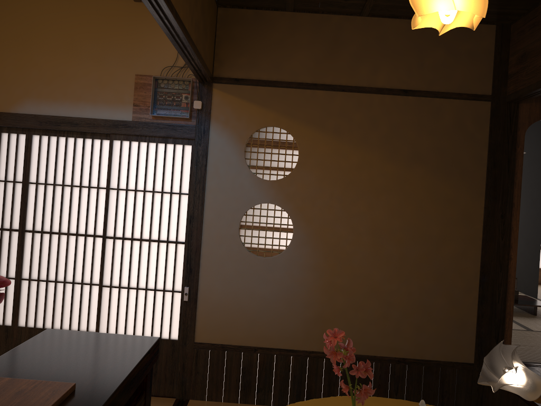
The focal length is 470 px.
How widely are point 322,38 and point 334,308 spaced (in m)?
2.08

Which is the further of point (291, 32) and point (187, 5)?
point (291, 32)

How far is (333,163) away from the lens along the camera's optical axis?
3.60 meters

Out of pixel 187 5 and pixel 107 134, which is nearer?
pixel 187 5

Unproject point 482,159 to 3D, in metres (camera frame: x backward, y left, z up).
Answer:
(-3.59, -1.62, 0.23)

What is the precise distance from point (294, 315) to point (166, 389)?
115 cm

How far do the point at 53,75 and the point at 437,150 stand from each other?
3.03m

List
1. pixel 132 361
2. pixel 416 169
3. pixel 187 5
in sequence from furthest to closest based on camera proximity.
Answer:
pixel 416 169
pixel 187 5
pixel 132 361

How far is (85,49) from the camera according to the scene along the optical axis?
3.65m

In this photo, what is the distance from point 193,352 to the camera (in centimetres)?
360

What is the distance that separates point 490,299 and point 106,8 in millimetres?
3711

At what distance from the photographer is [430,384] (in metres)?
3.57

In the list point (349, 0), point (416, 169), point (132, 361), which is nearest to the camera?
point (132, 361)

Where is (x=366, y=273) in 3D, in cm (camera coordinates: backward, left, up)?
(-359, -74, -64)

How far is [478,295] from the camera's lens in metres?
3.57

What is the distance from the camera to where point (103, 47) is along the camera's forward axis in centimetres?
364

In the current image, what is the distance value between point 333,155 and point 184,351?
74.5 inches

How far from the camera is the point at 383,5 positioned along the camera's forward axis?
341 centimetres

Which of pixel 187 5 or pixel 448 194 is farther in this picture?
pixel 448 194

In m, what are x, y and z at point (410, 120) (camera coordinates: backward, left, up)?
(-3.60, -1.07, 0.53)

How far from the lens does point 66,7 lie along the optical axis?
3.65 meters

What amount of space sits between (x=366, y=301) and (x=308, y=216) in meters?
0.79

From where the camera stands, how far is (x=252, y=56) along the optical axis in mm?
3623
